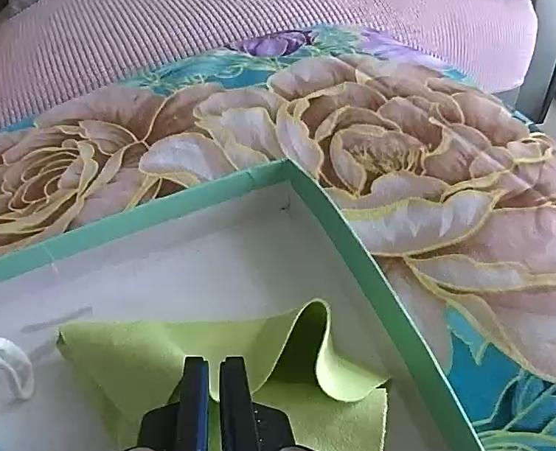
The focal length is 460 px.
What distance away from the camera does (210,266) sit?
20.8 cm

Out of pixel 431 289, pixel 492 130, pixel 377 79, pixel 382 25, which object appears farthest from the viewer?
pixel 382 25

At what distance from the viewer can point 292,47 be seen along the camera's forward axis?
35.4 centimetres

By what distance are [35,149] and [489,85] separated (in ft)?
1.946

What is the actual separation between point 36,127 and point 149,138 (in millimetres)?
109

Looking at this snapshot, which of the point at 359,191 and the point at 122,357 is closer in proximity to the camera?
the point at 122,357

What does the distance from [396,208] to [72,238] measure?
0.510ft

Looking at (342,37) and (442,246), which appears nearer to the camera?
(442,246)

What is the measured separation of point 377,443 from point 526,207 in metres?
0.146

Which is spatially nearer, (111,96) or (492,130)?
(492,130)

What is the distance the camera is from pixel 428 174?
23.2 centimetres

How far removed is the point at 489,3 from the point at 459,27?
93mm

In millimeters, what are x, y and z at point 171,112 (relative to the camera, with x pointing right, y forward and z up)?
(-72, 303, 79)

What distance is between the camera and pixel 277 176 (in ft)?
0.703

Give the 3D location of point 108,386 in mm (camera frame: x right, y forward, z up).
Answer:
(-60, 149, -59)

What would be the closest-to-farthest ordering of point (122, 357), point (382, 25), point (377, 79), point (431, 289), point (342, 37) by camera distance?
point (122, 357)
point (431, 289)
point (377, 79)
point (342, 37)
point (382, 25)

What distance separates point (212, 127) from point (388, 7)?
0.313 meters

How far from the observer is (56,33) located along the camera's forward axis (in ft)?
1.473

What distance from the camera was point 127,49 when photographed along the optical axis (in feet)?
1.306

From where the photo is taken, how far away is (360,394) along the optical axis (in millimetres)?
139

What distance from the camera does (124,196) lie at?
0.820 ft

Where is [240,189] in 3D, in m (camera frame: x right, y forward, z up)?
(-0.018, 0.212, 0.017)

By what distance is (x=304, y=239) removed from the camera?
212mm
